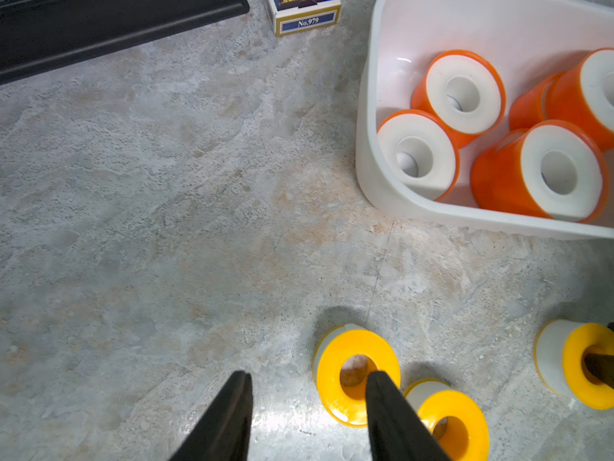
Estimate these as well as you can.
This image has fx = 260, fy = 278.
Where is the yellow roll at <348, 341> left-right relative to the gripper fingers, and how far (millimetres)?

Right 28 mm

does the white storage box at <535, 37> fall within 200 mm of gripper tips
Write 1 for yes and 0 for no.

0

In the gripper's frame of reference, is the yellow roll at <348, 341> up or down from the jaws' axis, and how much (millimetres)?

Down 58 mm

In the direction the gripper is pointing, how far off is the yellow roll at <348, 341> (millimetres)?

~69 mm

